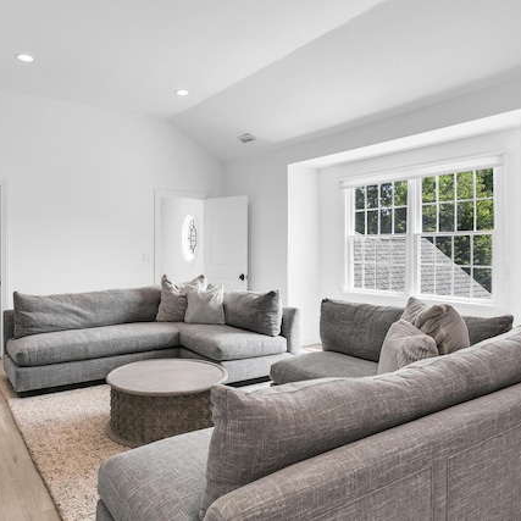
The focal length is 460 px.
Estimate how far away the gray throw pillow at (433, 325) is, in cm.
213.3
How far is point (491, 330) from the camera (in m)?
2.479
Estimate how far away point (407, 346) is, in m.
2.066
